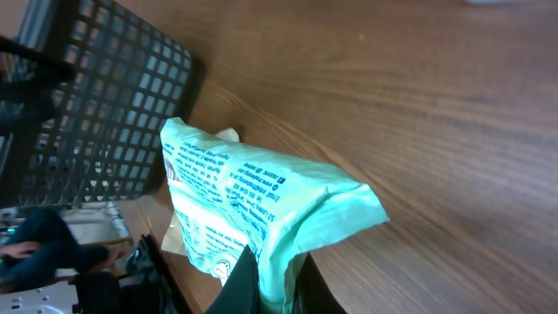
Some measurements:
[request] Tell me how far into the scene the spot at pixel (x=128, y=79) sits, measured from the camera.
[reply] 49.4 centimetres or so.
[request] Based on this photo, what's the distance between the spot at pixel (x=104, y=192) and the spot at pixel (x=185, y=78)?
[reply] Roughly 27.8 centimetres.
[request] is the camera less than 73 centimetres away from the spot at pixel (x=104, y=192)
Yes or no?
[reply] yes
